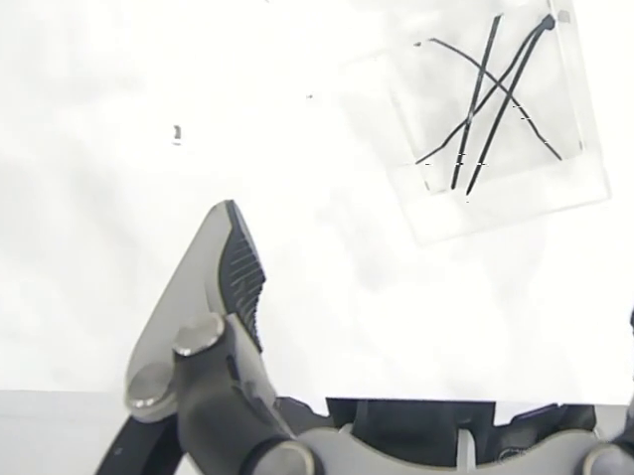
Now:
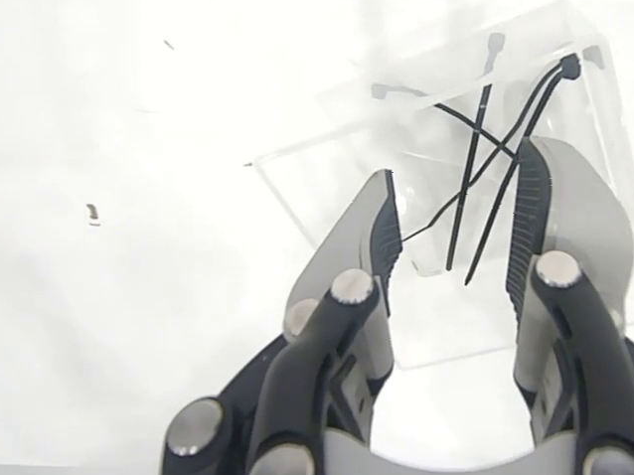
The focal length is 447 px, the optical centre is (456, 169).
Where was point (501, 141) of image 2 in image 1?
[498, 79]
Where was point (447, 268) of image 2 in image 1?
[451, 187]
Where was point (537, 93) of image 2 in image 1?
[526, 42]
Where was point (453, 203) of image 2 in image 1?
[460, 129]
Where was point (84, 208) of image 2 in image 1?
[171, 128]
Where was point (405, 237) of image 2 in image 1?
[420, 159]
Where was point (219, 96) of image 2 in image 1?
[296, 37]
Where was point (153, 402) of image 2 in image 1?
hidden
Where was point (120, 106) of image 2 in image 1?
[220, 41]
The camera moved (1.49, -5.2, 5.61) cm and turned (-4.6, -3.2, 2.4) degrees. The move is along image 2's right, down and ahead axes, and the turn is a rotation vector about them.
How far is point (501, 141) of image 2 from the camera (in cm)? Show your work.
Same point in image 1: (498, 79)
Lens distortion: small
Without the rotation = (498, 79) rotated by (4.6, 3.2, -2.4) degrees = (520, 38)
Parallax in y = 38 − 141 = -103 px
Pixels from centre = 38 − 169 = -131 px
Depth = (focal length × move down − pixels from centre × move ahead) ÷ parallax = (447 × (-5.2) − (-131) × 5.61) ÷ (-103) = (-2324.4 − (-734.91)) ÷ (-103) = -1589.49 ÷ (-103) = 15.4 cm
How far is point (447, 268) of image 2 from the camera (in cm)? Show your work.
Same point in image 1: (451, 187)
Lens distortion: small
Without the rotation = (451, 187) rotated by (4.6, 3.2, -2.4) degrees = (476, 151)
Parallax in y = 151 − 268 = -117 px
Pixels from centre = 151 − 169 = -18 px
Depth = (focal length × move down − pixels from centre × move ahead) ÷ parallax = (447 × (-5.2) − (-18) × 5.61) ÷ (-117) = (-2324.4 − (-100.98)) ÷ (-117) = -2223.42 ÷ (-117) = 19.0 cm
